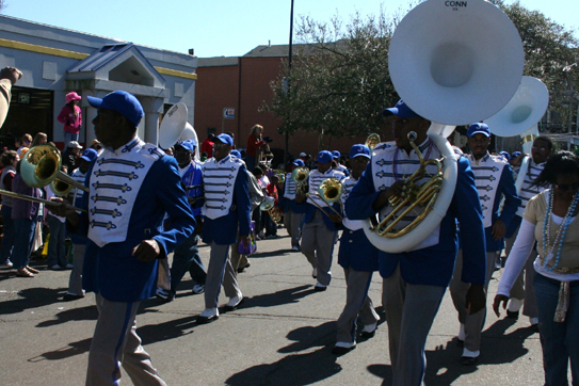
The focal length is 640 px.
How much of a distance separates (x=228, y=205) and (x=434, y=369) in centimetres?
283

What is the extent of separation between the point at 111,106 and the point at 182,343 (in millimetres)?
3080

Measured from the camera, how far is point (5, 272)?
943 cm

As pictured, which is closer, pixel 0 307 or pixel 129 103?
pixel 129 103

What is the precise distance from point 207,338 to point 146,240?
2941 millimetres

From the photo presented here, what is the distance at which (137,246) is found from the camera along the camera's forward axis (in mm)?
3492

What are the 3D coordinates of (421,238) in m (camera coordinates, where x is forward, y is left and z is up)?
(3.48, -0.70, -0.24)

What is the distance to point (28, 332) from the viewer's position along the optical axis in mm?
6283

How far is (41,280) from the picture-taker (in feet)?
29.3

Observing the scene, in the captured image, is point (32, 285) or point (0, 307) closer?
point (0, 307)

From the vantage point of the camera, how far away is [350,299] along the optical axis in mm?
5945

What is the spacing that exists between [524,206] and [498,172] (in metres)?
1.36

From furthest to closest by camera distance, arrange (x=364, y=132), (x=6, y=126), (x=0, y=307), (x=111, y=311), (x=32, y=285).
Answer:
(x=364, y=132) > (x=6, y=126) > (x=32, y=285) > (x=0, y=307) > (x=111, y=311)

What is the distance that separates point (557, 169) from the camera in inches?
170

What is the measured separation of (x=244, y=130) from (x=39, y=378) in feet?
113

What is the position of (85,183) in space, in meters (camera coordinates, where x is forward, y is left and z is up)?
(4.02, 1.29, 0.06)

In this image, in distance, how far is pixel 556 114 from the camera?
53.5 m

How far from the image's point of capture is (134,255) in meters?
3.39

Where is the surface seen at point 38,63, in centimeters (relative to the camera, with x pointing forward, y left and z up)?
(1892, 751, 388)

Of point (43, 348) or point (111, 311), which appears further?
point (43, 348)

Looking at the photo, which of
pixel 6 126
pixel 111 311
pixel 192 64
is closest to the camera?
pixel 111 311

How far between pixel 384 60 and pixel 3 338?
24533 mm

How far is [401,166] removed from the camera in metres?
3.87
